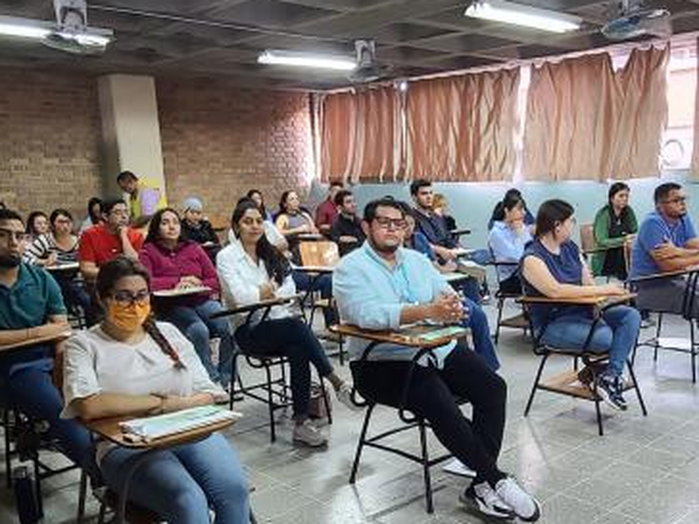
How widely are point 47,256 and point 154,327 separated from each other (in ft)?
15.6

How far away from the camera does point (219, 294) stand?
15.9 feet

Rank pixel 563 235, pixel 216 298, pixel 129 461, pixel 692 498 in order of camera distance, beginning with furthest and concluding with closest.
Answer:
pixel 216 298, pixel 563 235, pixel 692 498, pixel 129 461

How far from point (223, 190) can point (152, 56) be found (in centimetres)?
249

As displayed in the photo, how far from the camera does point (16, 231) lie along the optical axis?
3.42 metres

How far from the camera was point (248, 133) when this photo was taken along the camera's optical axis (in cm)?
1094

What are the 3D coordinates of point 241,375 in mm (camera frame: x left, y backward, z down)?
(795, -5648, 856)

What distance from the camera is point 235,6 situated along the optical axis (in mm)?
6422

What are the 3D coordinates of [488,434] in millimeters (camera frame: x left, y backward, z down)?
(-604, -3130, 749)

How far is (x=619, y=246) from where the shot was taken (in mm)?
5919

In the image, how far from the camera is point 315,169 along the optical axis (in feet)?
38.4

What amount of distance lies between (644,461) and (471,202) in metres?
6.21

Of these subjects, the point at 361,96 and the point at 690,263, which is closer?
the point at 690,263

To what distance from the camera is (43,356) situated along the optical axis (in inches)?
138

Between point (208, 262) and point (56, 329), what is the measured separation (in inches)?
58.9

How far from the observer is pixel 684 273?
4.46 meters

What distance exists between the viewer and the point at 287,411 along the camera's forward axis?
4592 millimetres

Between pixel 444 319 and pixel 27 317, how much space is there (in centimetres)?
184

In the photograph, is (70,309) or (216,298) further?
(70,309)

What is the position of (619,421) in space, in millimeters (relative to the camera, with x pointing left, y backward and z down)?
(-1517, -3990, 895)

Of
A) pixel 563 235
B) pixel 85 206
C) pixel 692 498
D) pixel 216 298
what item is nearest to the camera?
pixel 692 498

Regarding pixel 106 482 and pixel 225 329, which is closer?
pixel 106 482

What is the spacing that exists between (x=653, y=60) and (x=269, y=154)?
5.77 meters
